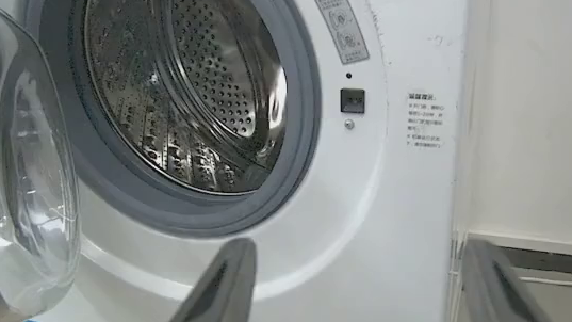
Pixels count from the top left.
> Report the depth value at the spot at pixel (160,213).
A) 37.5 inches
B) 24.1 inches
B
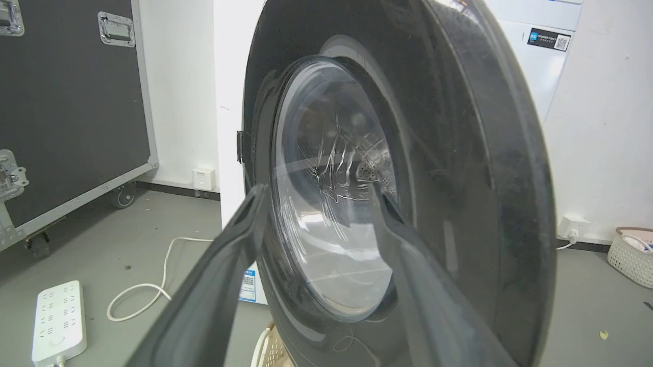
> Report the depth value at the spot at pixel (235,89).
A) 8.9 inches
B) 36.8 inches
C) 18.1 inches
C
